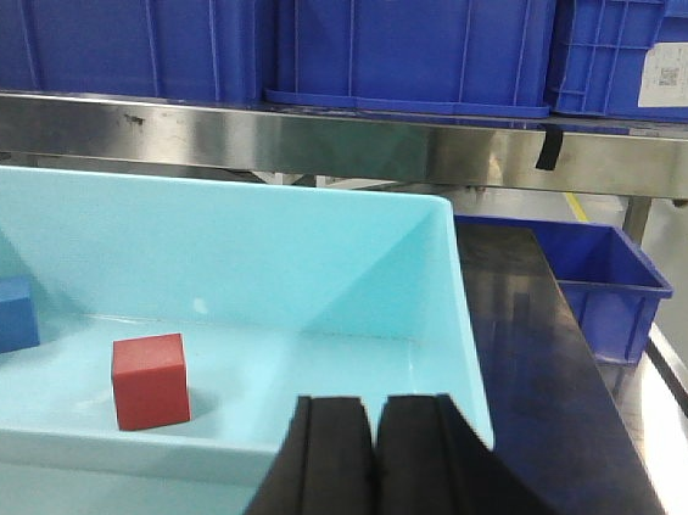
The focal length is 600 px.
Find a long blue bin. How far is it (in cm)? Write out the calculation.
Pixel: (402, 55)
Edges: (278, 58), (547, 58)
Apparent size = 547 - 278 = 269 px
Actual size ≈ 32.2 cm
Depth = focal length * actual size / apparent size = 600 * 32.2 / 269 = 71.8 cm
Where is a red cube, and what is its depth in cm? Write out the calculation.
Pixel: (147, 364)
Edges: (144, 337), (155, 426)
Apparent size = sqrt((155 - 144)^2 + (426 - 337)^2) = 90 px
Actual size ≈ 4.6 cm
Depth = focal length * actual size / apparent size = 600 * 4.6 / 90 = 30.7 cm
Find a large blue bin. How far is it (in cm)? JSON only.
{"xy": [185, 49], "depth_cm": 63.3}
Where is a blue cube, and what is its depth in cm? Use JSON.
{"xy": [10, 328], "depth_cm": 36.3}
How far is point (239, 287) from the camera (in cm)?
39.6
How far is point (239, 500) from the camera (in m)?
0.175
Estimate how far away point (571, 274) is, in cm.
133.1
